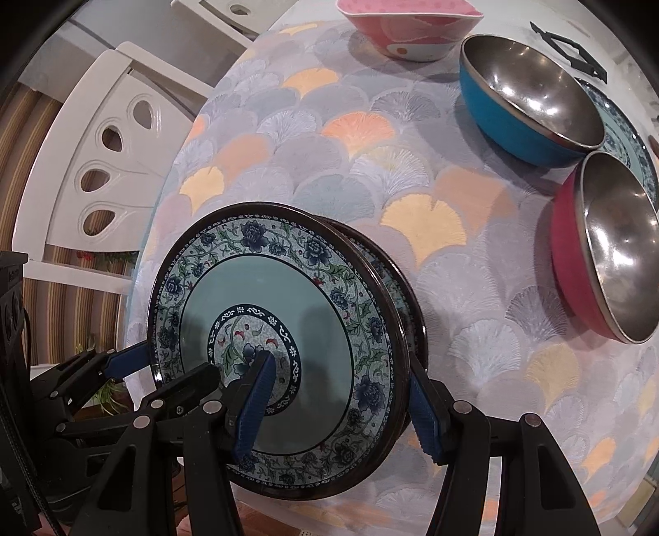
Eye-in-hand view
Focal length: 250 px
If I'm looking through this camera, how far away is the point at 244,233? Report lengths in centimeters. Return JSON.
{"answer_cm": 13.0}
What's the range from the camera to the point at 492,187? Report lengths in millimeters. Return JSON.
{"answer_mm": 138}
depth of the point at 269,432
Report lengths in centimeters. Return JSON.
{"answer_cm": 13.1}
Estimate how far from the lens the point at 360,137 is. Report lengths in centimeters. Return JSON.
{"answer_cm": 16.2}
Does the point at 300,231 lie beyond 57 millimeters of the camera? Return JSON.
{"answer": true}
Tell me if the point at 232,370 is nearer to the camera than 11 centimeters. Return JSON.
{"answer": false}
